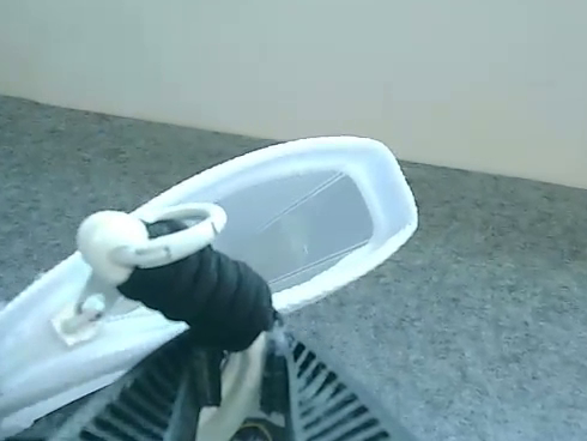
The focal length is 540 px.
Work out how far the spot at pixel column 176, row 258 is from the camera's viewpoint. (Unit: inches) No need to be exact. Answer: Approximately 4 inches.
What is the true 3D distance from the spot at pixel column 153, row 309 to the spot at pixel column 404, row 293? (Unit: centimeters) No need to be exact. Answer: Approximately 29 centimeters.
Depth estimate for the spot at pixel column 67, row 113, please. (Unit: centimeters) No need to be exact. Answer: Approximately 52 centimeters.
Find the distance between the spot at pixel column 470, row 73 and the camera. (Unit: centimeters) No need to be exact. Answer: Approximately 45 centimeters.
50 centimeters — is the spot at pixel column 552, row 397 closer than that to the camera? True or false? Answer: True.
